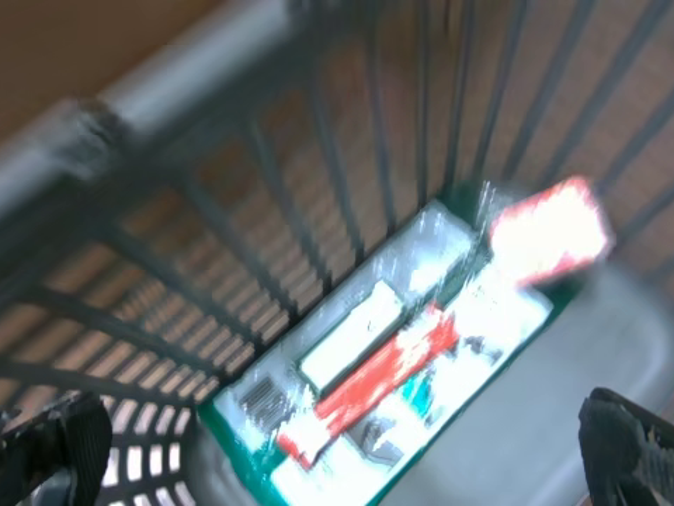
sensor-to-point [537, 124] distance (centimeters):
32.1
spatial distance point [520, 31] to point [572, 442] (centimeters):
27.9
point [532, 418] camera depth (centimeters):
32.6
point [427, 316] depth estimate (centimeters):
34.9
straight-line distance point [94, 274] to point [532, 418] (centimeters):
29.9
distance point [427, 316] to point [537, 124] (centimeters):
16.1
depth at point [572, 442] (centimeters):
31.8
